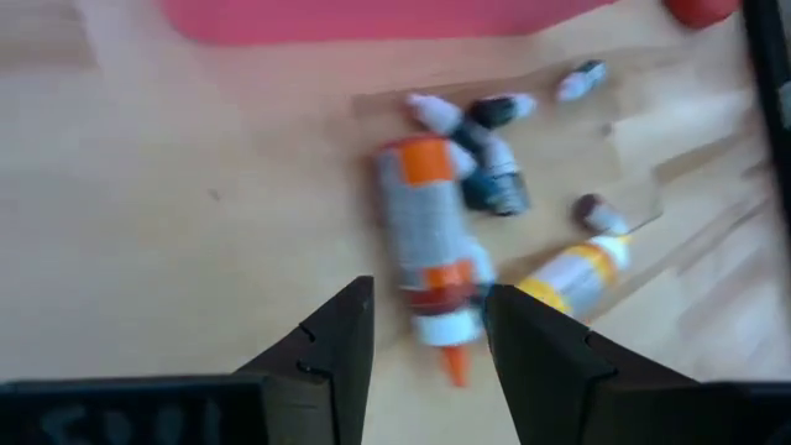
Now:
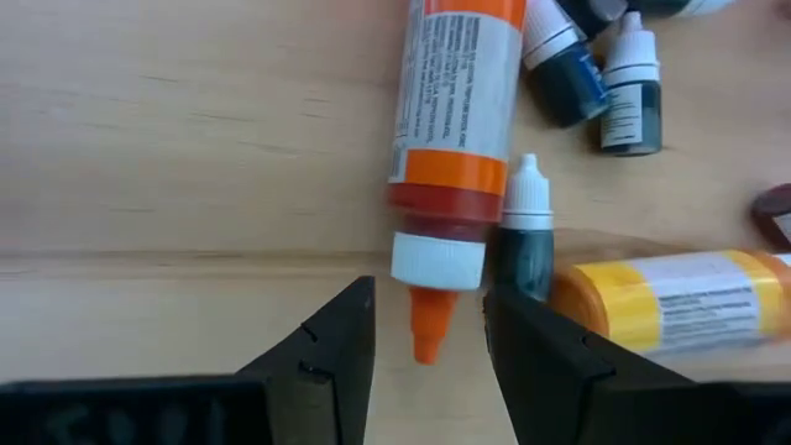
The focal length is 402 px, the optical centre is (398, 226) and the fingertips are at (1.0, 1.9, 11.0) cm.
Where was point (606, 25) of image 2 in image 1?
[483, 146]
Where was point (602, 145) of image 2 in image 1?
[498, 211]
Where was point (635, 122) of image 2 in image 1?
[514, 198]
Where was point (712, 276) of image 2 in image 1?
[572, 268]
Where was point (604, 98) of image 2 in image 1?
[496, 189]
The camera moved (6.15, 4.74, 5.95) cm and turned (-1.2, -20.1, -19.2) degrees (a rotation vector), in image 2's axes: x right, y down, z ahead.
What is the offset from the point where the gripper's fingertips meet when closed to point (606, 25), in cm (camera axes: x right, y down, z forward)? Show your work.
Same point in image 1: (483, 146)
Lens distortion: small
Corrected for the turn = (483, 146) rotated by (1.2, 20.1, 19.2) degrees = (676, 188)
Shift in y = 188 − 25 = 163 px
Pixels from centre = 188 − 226 = -38 px
Depth = (focal length × move down − pixels from centre × move ahead) / shift = (402 × 4.74 − (-38) × 5.95) / 163 = (1905.48 − (-226.1)) / 163 = 2131.58 / 163 = 13.1 cm
Right of the camera ≈ 6.9 cm
Down from the camera ≈ -6.7 cm
Offset = (right, down, depth) − fingertips = (6.9, -6.7, 13.1) − (1.0, 1.9, 11.0) = (5.9, -8.6, 2.1) cm
Between the fingers? no
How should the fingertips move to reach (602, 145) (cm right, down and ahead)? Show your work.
Same point in image 1: (498, 211)
Lens distortion: small
Corrected for the turn = (498, 211) rotated by (1.2, 20.1, 19.2) degrees = (668, 265)
Shift in y = 265 − 145 = 120 px
Pixels from centre = 265 − 226 = 39 px
Depth = (focal length × move down − pixels from centre × move ahead) / shift = (402 × 4.74 − 39 × 5.95) / 120 = (1905.48 − 232.05) / 120 = 1673.43 / 120 = 13.9 cm
Right of the camera = (x − centre x) × depth / focal length = (602 − 398) × 13.9 / 402 = 7.1 cm
Down from the camera = (y − centre y) × depth / focal length = (145 − 226) × 13.9 / 402 = -2.8 cm
Offset = (right, down, depth) − fingertips = (7.1, -2.8, 13.9) − (1.0, 1.9, 11.0) = (6.1, -4.7, 2.9) cm
Between the fingers? no
